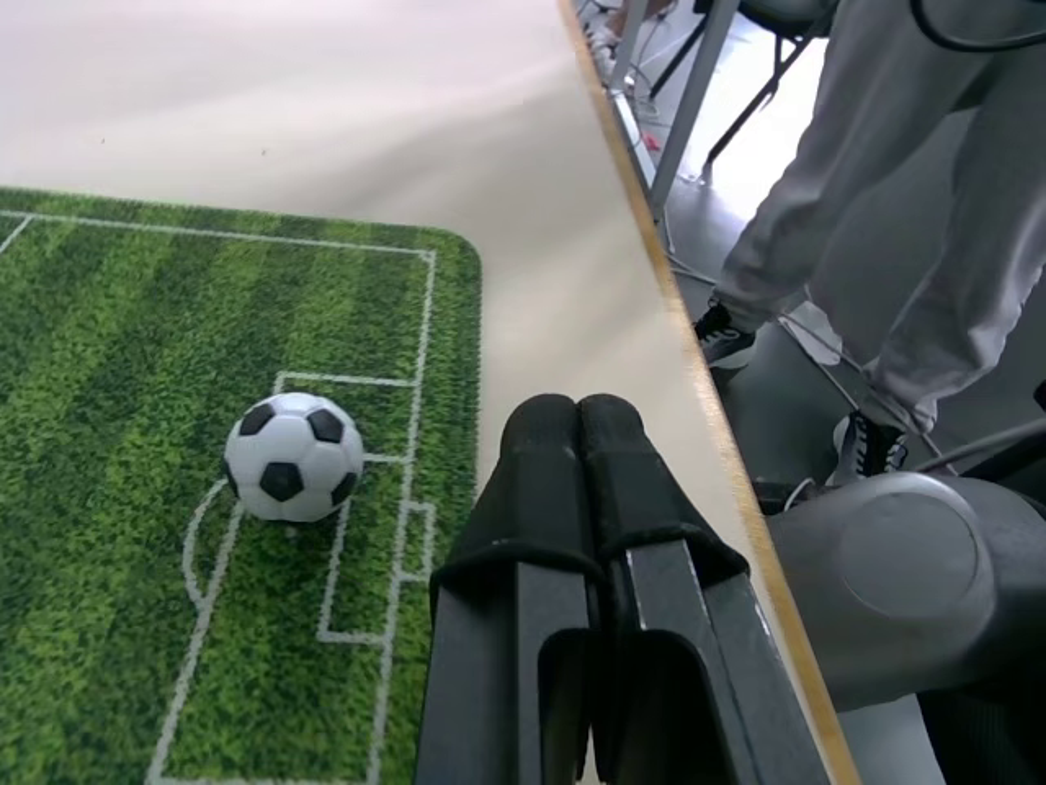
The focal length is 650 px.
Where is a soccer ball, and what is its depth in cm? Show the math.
Pixel: (291, 465)
Edge pixels: (224, 457), (362, 457)
Apparent size = 362 − 224 = 138 px
Actual size ≈ 2.4 cm
Depth = focal length × actual size / apparent size = 650 × 2.4 / 138 = 11.3 cm
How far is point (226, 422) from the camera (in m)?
0.143
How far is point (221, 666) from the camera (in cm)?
11.2
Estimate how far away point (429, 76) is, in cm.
26.2
